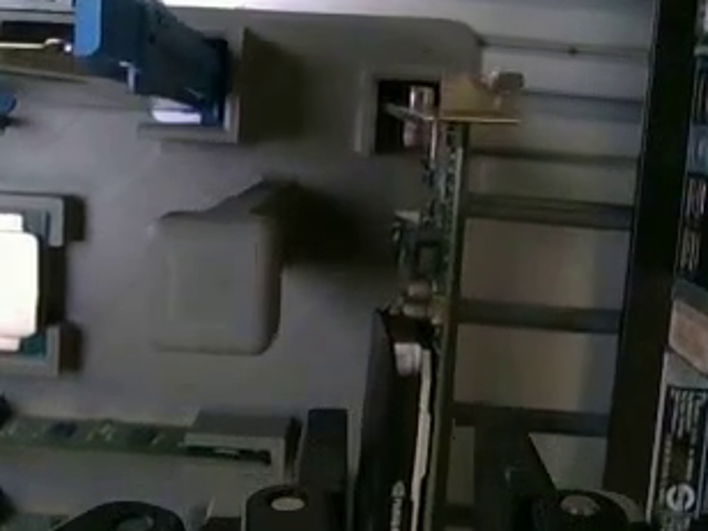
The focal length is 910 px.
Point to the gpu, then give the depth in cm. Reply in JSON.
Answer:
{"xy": [401, 433], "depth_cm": 26.4}

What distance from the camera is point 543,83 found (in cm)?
33.0

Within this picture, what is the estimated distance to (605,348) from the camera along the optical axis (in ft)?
1.124

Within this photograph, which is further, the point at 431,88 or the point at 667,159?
the point at 667,159

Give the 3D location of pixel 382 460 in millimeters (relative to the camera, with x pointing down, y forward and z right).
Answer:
(57, 270, 8)

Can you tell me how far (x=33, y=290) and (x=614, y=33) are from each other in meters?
0.230

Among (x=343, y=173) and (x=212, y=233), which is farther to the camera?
(x=343, y=173)

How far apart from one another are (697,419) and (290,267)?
0.155 metres

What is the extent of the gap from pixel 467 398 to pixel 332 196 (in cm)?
9.2

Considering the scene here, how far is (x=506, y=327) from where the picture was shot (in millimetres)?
343

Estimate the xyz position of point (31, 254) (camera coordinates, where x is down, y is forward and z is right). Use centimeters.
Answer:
(-0.4, 32.0, -11.4)

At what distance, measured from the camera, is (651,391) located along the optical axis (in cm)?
32.7

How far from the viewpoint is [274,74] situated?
0.325 metres

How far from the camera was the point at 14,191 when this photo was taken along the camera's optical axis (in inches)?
13.04

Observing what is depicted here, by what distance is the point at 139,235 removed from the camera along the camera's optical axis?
1.094ft

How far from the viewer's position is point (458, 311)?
34.3cm

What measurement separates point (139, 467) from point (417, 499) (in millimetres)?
116

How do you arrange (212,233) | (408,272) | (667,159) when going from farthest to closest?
(667,159) → (408,272) → (212,233)
